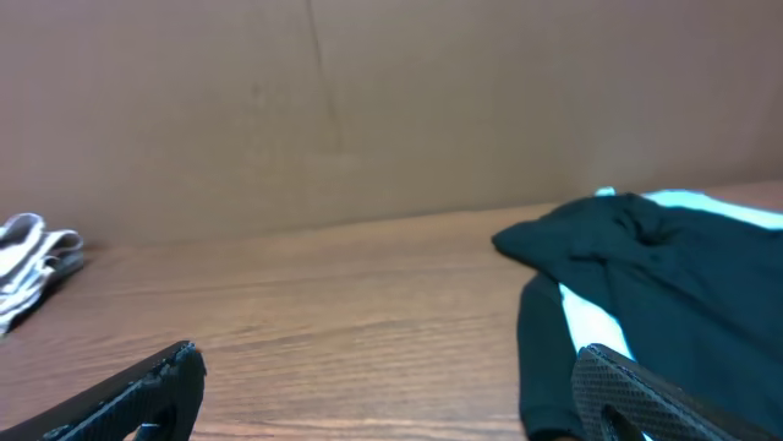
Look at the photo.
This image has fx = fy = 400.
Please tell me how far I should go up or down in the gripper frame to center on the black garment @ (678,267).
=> 0.125 metres down
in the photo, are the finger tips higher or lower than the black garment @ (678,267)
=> Lower
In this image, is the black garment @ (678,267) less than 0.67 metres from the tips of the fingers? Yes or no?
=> Yes
